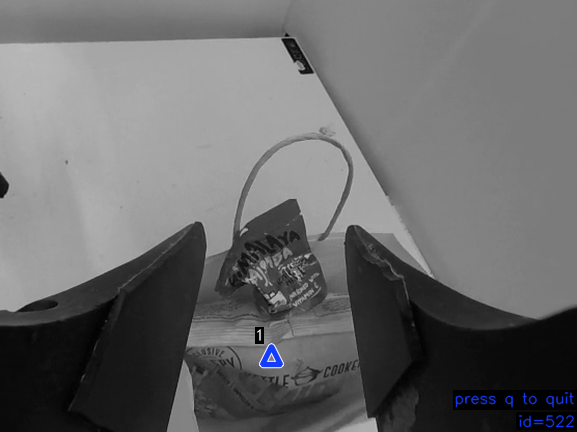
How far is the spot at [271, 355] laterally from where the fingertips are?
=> 0.9 cm to the left
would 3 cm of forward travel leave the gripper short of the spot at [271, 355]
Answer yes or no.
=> no
